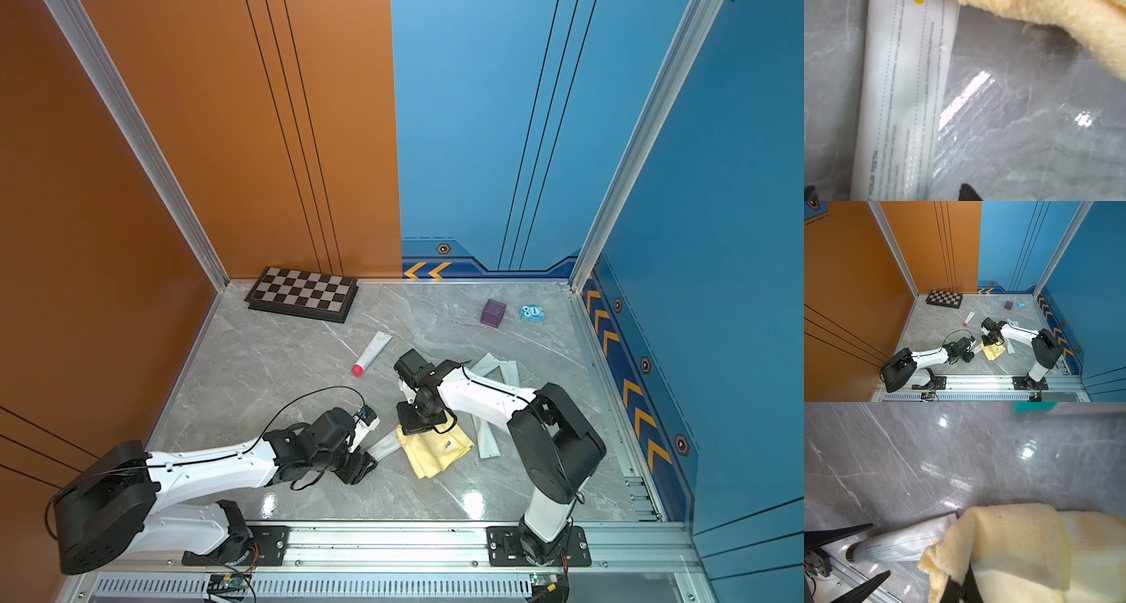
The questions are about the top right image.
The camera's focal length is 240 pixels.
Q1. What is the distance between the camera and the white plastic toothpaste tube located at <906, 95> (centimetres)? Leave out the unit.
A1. 9.9

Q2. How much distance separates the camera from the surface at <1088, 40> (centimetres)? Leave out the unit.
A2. 11.5

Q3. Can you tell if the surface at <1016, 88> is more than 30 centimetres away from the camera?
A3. No

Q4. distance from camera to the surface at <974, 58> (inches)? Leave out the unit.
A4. 5.2

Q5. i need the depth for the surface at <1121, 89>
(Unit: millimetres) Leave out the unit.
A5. 182

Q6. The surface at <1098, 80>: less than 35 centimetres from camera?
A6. Yes

